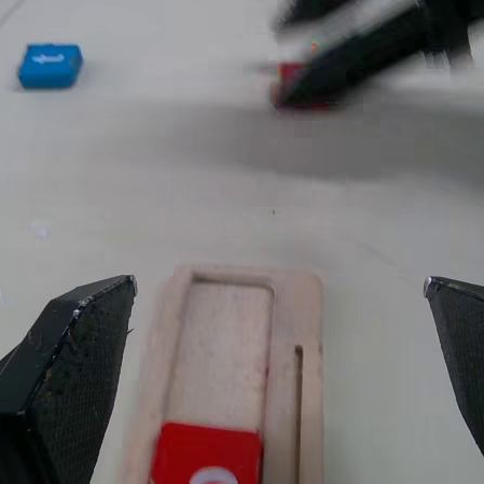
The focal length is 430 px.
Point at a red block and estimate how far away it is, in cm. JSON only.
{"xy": [205, 469], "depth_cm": 12.4}
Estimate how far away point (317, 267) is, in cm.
17.5
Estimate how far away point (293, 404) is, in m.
0.141
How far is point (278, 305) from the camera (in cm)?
16.1
